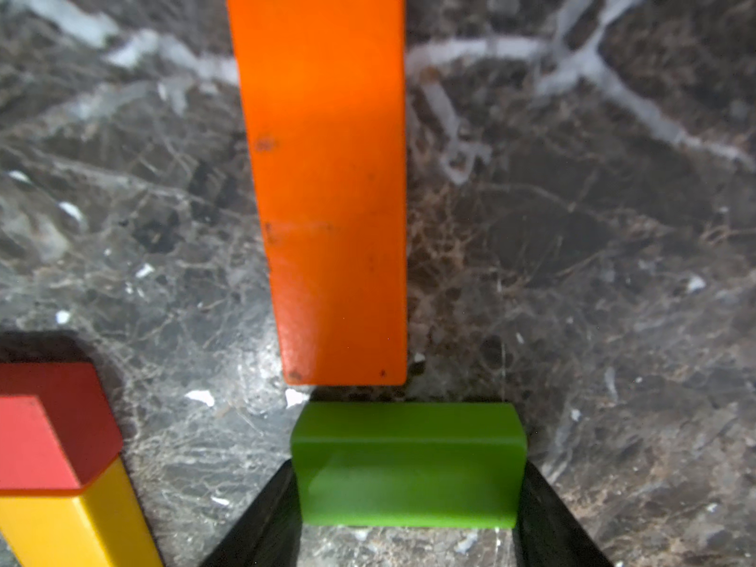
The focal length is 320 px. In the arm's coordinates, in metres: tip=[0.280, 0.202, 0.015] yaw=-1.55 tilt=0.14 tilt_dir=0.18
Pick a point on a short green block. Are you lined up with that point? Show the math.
Short green block: pixel (407, 462)
Where the gripper would land: (407, 470)
Gap right in the picture: about 0.000 m
Gap up in the picture: about 0.013 m
Picture right, in the arm's axes = (cos(yaw), sin(yaw)) = (cos(-1.55), sin(-1.55)) = (0.021, -1.000)
Picture up, in the arm's axes = (-sin(yaw), cos(yaw)) = (1.000, 0.021)
Move = gap right * picture right + gap up * picture up = 0.000 * (0.021, -1.000) + 0.013 * (1.000, 0.021) = (0.013, 0.000) m
Target = tip + move = (0.280, 0.202) + (0.013, 0.000) = (0.293, 0.202) m
Distance to move = sqrt(0.013^2 + 0.000^2) = 0.013 m
Lined up (within 0.02 m)? 0.013 < 0.02, so yes
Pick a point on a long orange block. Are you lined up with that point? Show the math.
Long orange block: pixel (329, 197)
Where the gripper would land: (407, 470)
Gap right in the picture: about -0.015 m
Gap up in the picture: about 0.074 m
Picture right, in the arm's axes = (cos(yaw), sin(yaw)) = (cos(-1.55), sin(-1.55)) = (0.021, -1.000)
Picture up, in the arm's axes = (-sin(yaw), cos(yaw)) = (1.000, 0.021)
Move = gap right * picture right + gap up * picture up = -0.015 * (0.021, -1.000) + 0.074 * (1.000, 0.021) = (0.074, 0.017) m
Target = tip + move = (0.280, 0.202) + (0.074, 0.017) = (0.354, 0.219) m
Distance to move = sqrt(0.074^2 + 0.017^2) = 0.076 m
Lined up (within 0.02 m)? 0.076 >= 0.02, so no
